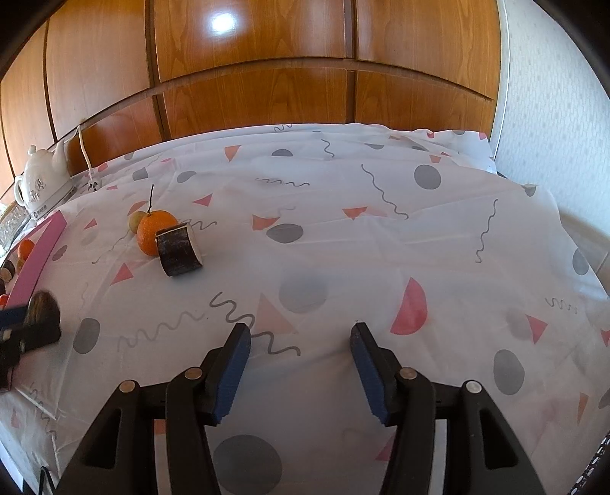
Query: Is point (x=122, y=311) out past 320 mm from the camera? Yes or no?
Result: No.
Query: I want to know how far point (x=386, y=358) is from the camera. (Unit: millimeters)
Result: 84 mm.
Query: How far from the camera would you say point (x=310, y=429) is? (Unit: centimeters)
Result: 8.6 cm.
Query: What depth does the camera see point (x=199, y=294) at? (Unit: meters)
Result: 0.147 m.
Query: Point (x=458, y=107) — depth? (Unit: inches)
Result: 13.5 in.
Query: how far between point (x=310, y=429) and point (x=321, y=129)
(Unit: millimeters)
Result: 446 mm.
